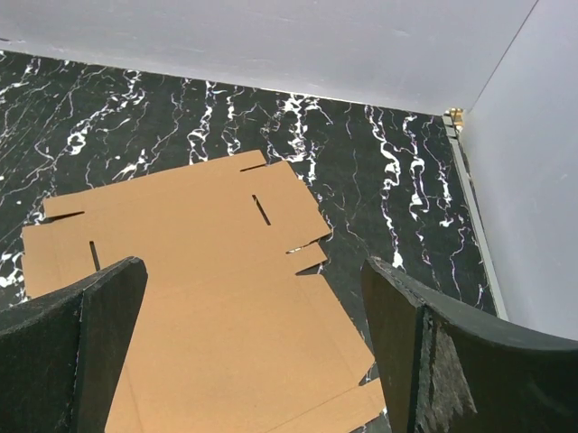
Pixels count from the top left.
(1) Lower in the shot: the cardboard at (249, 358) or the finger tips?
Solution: the cardboard at (249, 358)
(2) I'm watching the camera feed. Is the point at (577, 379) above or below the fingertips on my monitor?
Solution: below
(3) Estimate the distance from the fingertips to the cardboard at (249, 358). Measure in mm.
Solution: 255
